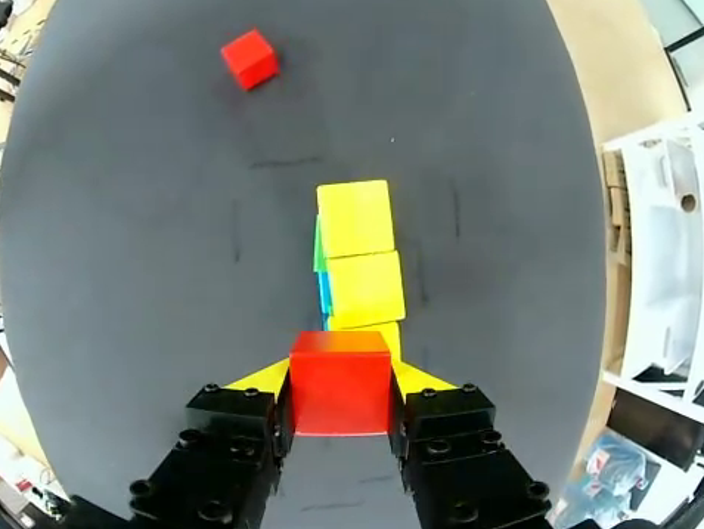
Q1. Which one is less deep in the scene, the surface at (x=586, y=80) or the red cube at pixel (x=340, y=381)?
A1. The red cube at pixel (x=340, y=381).

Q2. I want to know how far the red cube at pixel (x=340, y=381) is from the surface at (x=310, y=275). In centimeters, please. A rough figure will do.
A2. About 13 centimeters.

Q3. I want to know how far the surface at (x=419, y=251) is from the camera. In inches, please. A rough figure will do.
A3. About 9 inches.

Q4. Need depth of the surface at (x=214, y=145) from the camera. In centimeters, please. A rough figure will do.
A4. About 20 centimeters.

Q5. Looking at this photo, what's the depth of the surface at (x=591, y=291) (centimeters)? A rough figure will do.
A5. About 24 centimeters.

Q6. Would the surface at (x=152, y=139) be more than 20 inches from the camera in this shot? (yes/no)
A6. No.

